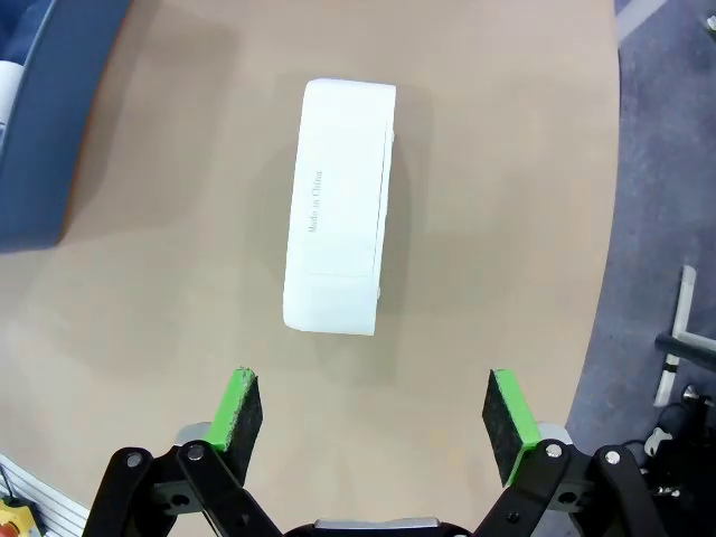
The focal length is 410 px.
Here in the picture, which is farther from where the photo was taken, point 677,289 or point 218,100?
point 677,289

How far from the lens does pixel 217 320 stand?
0.274 m

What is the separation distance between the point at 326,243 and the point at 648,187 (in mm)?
1272

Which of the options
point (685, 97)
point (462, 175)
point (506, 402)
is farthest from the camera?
point (685, 97)

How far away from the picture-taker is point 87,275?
0.919 feet

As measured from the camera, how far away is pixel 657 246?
3.389ft

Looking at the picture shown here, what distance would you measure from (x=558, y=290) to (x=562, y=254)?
0.083 feet

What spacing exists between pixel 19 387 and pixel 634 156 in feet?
4.893

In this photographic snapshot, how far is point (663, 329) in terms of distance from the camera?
1.039 metres

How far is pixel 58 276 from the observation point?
282mm

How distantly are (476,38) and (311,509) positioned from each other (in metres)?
0.375

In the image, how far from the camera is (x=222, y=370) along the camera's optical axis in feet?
0.901

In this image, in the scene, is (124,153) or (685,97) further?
(685,97)

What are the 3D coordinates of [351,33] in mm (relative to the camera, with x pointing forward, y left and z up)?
(263, 5, 179)

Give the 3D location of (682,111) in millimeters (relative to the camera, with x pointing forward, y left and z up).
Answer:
(1008, -1135, 578)

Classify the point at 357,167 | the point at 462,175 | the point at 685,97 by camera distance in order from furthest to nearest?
the point at 685,97
the point at 462,175
the point at 357,167

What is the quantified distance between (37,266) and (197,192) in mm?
180

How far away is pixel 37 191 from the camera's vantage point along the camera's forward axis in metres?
0.233

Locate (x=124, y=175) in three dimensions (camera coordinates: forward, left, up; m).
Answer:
(0.276, 0.184, 0.080)

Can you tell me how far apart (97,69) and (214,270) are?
0.209 metres

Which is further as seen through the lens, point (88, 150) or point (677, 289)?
point (677, 289)

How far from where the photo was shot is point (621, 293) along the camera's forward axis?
104.5 cm

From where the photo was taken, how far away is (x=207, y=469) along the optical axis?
0.279 feet
